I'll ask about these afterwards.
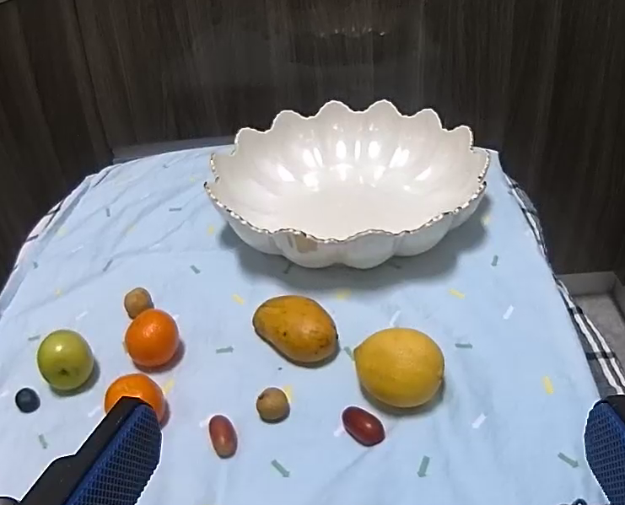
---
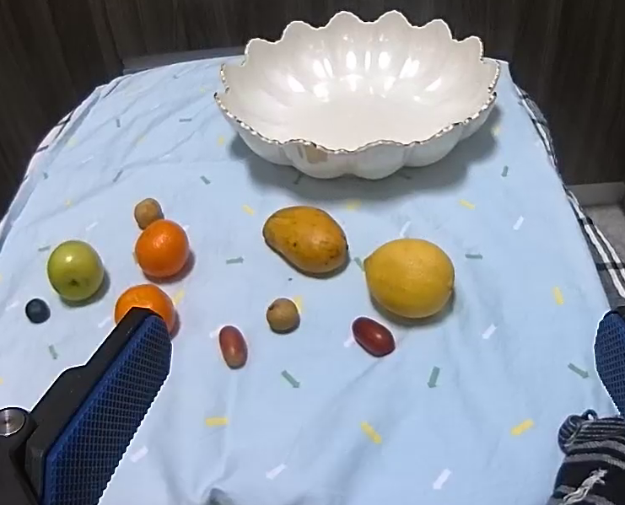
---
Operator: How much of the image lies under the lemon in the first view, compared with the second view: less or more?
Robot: less
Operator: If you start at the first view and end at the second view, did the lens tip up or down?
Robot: down
